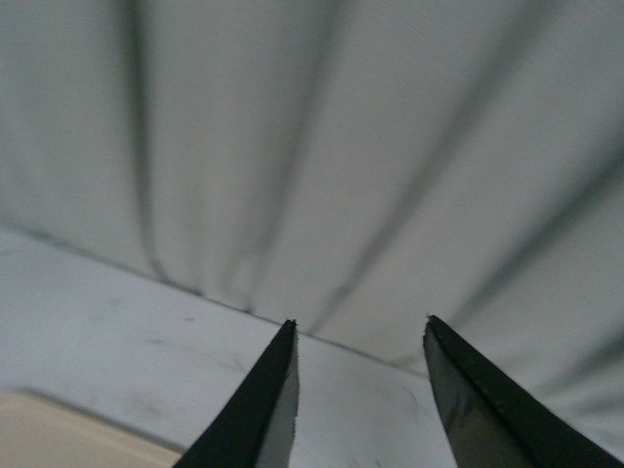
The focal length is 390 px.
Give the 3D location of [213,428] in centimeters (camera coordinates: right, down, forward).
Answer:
(-1.7, 3.2, 6.5)

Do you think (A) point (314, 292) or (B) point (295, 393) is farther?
(A) point (314, 292)

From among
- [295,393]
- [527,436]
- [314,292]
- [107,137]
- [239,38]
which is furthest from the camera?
[314,292]

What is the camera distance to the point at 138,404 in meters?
0.339

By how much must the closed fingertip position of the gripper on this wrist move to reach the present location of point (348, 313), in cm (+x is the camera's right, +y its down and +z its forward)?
(2.6, 4.8, 26.5)

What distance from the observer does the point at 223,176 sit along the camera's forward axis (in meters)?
0.283

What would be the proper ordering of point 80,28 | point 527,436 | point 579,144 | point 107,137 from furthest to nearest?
point 107,137 > point 80,28 > point 579,144 > point 527,436

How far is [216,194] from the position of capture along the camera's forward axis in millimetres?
300

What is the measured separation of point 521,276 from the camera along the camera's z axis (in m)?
0.249

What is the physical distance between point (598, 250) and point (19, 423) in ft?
1.403

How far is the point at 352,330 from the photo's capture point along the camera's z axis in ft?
1.288

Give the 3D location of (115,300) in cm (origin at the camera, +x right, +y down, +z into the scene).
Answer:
(-20.3, 6.4, 39.9)

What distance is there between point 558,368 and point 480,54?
0.881 ft

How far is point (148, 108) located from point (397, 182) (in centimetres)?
17.4

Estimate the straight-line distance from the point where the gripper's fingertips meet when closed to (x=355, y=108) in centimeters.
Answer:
14.2

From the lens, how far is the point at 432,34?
16.7 cm

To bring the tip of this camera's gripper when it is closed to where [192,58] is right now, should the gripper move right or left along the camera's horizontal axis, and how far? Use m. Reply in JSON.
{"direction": "left", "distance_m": 0.077}

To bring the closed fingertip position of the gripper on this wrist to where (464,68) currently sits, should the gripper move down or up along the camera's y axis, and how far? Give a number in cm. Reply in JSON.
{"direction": "up", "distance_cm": 9.8}

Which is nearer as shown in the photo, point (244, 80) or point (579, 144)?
point (579, 144)

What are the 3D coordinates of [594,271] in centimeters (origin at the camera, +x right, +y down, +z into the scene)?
(16.9, 2.0, 23.0)

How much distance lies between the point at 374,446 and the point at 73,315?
1.053 feet

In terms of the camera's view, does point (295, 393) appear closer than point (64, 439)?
Yes

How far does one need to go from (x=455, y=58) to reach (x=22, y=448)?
39.4cm

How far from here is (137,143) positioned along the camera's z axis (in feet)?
0.950

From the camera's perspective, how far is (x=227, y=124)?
0.247 meters

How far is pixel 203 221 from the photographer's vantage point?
0.331 meters

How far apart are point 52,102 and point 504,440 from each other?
1.095 ft
